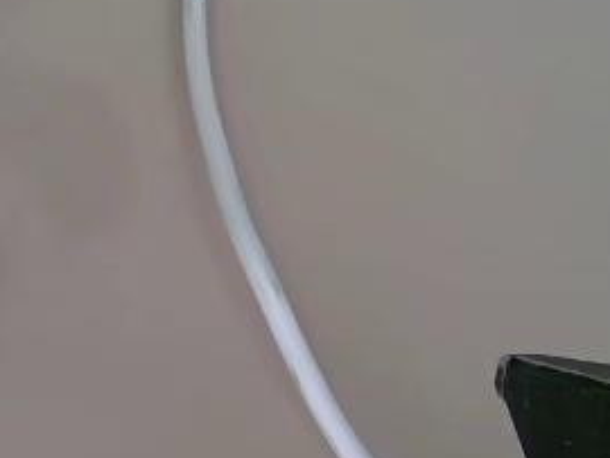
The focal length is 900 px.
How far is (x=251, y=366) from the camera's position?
210 mm

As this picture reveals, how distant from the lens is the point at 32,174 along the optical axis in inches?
8.51

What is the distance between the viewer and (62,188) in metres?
0.218

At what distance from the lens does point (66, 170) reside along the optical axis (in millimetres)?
220

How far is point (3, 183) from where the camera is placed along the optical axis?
212 millimetres

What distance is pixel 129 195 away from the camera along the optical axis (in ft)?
0.735

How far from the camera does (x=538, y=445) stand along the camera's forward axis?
0.326ft
